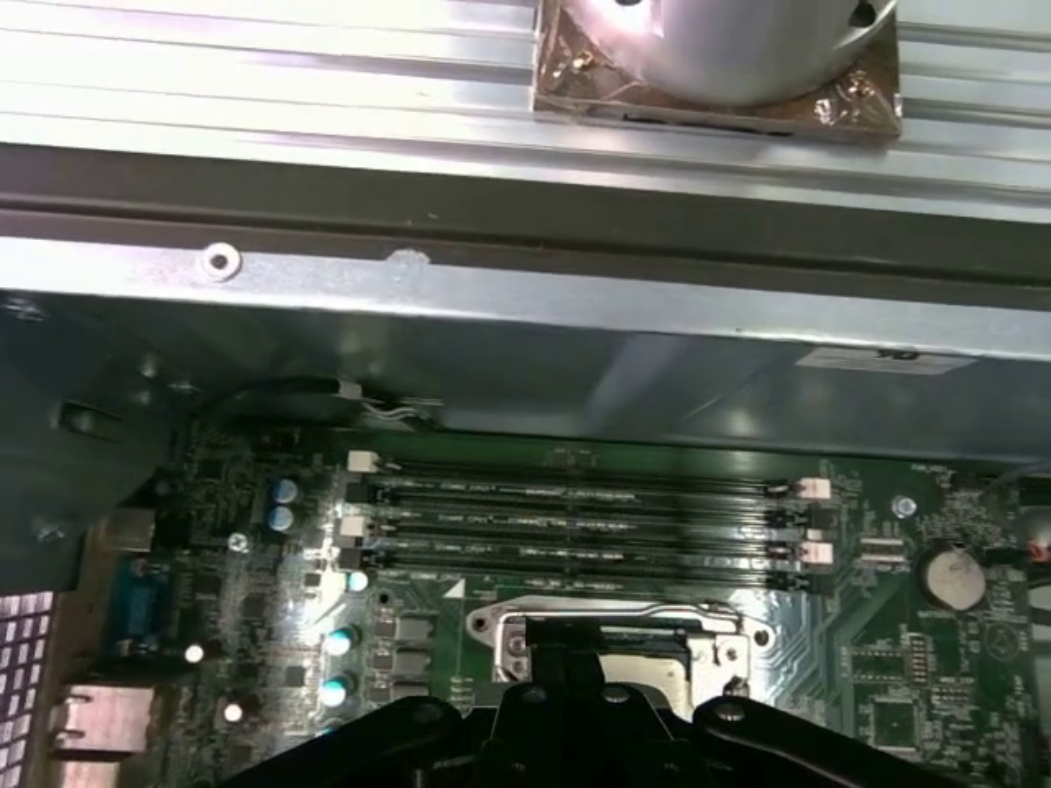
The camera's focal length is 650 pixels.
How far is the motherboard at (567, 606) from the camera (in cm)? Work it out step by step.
True size ~ 30.9 cm
Edges: (114, 607), (1027, 605)
Size in the image = sqrt((1027 - 114)**2 + (607 - 605)**2) = 913 px
Distance = focal length * true size / size in the image = 650 * 30.9 / 913 = 22.0 cm
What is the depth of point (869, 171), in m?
0.28
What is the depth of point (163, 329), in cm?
13.7
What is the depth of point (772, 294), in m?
0.08
